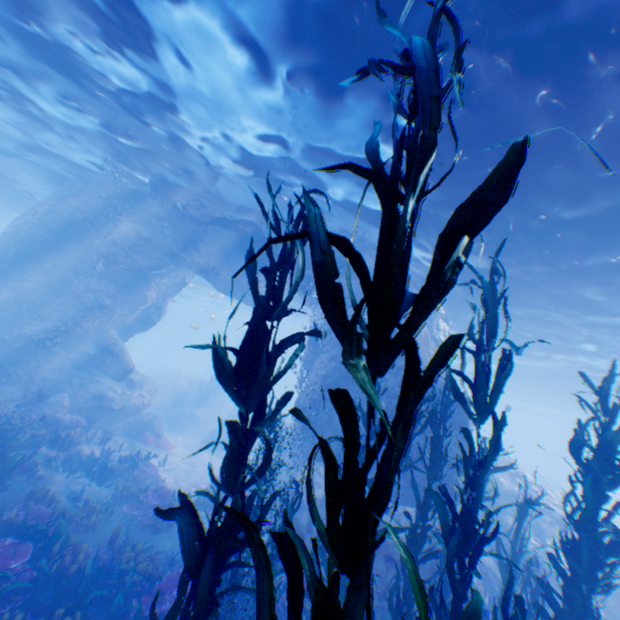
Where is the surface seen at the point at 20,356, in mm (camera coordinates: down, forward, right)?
(2243, 15454, -14090)

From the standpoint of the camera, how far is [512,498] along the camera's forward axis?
535 inches

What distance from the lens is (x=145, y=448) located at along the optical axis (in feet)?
57.3

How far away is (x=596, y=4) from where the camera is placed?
16.2 feet

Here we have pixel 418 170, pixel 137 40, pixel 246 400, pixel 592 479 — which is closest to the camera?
pixel 418 170

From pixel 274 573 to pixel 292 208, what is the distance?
6116 millimetres

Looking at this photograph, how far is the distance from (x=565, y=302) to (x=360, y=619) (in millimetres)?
17000

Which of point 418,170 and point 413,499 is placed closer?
point 418,170

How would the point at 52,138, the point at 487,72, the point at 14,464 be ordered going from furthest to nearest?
the point at 52,138 → the point at 14,464 → the point at 487,72

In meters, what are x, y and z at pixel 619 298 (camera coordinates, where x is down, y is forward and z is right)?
(-0.42, 12.50, 11.96)

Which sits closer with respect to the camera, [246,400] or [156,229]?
[246,400]

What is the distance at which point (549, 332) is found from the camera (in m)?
17.9

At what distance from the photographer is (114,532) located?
8817 millimetres

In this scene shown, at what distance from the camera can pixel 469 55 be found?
610 cm

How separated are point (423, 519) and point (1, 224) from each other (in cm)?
5632

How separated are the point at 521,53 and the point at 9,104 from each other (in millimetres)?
17594

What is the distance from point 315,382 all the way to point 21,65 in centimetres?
1484

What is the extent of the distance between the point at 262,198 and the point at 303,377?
335 inches

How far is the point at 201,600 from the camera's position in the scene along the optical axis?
2.60 meters

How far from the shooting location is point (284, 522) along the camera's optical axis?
1.66 m

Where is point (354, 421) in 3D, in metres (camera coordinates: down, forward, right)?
(0.51, 1.47, 0.20)

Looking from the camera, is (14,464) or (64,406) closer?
(14,464)

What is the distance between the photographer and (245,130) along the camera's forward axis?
996 centimetres
